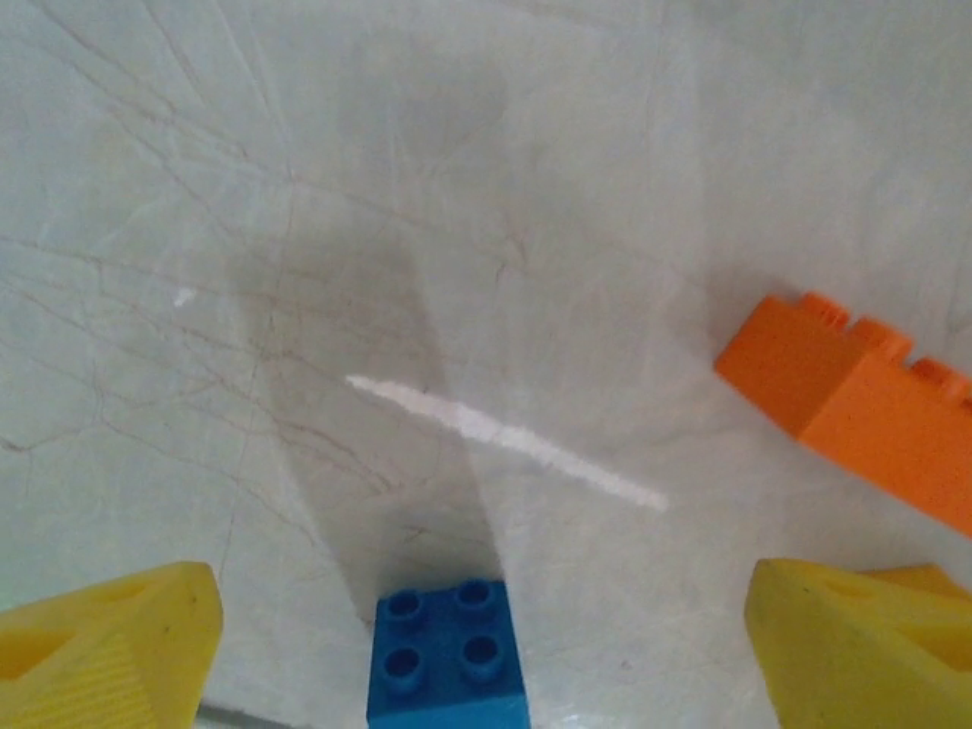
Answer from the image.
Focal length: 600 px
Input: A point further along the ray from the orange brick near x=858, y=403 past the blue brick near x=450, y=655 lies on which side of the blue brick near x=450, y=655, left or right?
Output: left
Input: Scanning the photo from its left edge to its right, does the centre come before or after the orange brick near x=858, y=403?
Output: before
